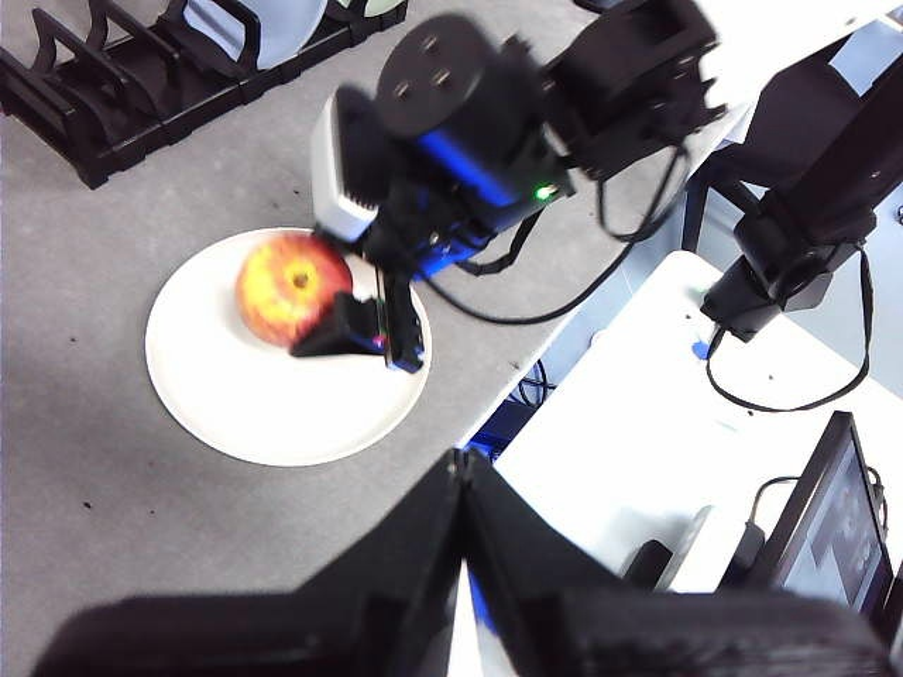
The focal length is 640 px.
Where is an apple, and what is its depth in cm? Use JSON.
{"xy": [289, 287], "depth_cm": 39.4}
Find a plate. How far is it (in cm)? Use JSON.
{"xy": [241, 409], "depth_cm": 44.8}
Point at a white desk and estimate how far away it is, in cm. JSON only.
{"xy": [663, 425], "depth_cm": 53.4}
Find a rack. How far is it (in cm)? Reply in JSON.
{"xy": [99, 99], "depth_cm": 51.9}
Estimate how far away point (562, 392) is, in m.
0.528
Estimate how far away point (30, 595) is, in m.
0.371
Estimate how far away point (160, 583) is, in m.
0.391
